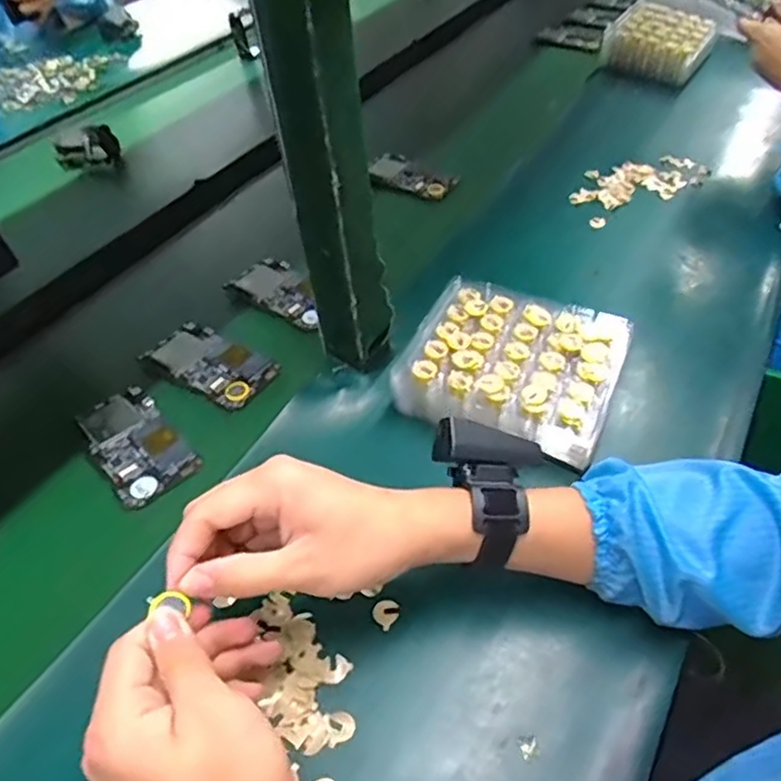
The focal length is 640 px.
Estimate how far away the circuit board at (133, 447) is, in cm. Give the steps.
Edges: (104, 401), (168, 490)
Actual span ≈ 9.2 cm
Apparent span = √((168 - 104)² + (490 - 401)²) = 110 px
Depth = focal length · actual span / apparent span = 640 · 9.2 / 110 = 53.5 cm
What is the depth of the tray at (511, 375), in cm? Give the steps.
Edges: (394, 361), (603, 427)
Actual span ≈ 19.1 cm
Apparent span = √((603 - 394)² + (427 - 361)²) = 219 px
Depth = focal length · actual span / apparent span = 640 · 19.1 / 219 = 55.8 cm
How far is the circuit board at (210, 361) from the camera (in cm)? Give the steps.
Edges: (140, 357), (279, 370)
Actual span ≈ 13.0 cm
Apparent span = √((279 - 140)² + (370 - 357)²) = 140 px
Depth = focal length · actual span / apparent span = 640 · 13.0 / 140 = 59.4 cm
